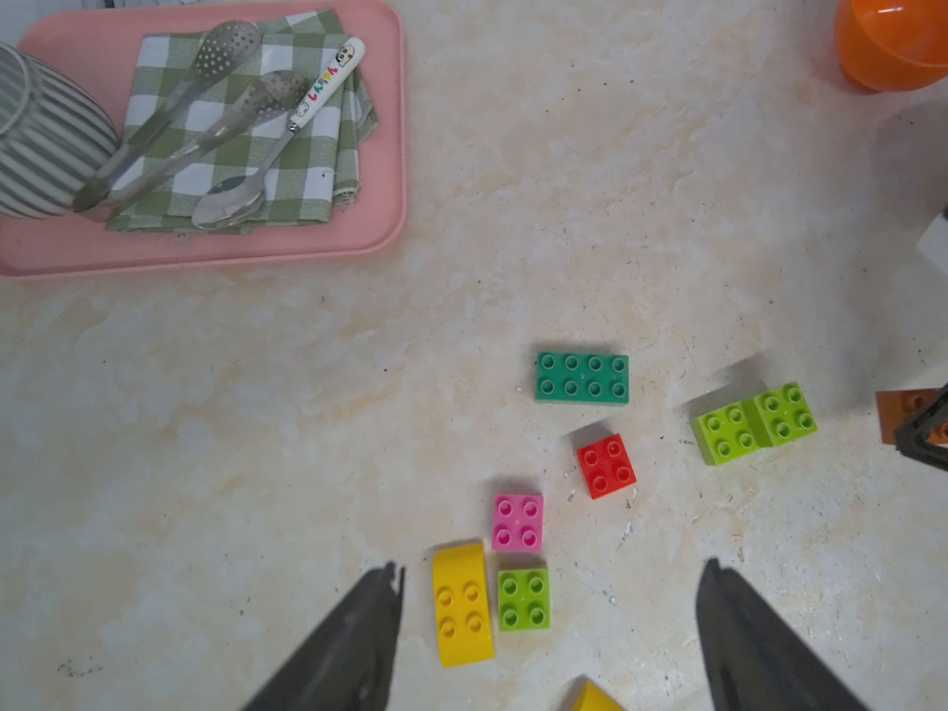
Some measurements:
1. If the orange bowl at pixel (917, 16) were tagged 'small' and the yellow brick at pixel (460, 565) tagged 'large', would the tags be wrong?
yes
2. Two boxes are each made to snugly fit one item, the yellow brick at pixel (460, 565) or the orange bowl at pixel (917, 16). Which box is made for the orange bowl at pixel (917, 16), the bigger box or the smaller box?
the bigger box
